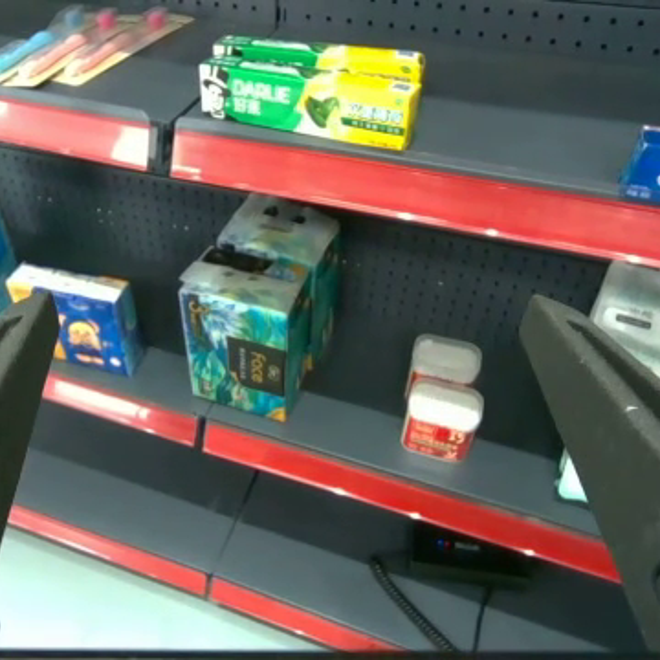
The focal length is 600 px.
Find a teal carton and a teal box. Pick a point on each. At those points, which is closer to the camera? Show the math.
Teal carton: at (275, 230), depth ≈ 73.7 cm
Teal box: at (242, 292), depth ≈ 65.3 cm
Compare the depths: 65.3 < 73.7
Closer to the camera: teal box
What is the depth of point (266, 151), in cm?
48.6
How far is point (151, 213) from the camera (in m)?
0.906
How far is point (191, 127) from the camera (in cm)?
50.0
